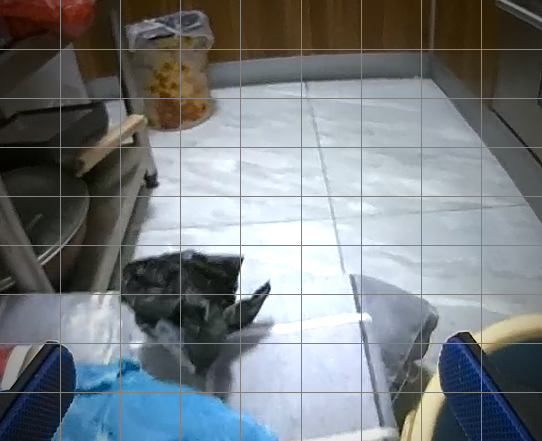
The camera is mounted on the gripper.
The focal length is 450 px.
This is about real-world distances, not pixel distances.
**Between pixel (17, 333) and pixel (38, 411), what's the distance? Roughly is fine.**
approximately 16 inches

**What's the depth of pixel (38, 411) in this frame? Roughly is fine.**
approximately 3 inches

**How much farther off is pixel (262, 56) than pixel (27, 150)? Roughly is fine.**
approximately 27 inches

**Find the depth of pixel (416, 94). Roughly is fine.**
approximately 54 inches

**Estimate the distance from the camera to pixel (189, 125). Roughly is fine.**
approximately 50 inches

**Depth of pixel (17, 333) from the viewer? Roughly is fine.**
approximately 16 inches

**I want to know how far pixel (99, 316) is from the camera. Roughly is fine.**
approximately 14 inches

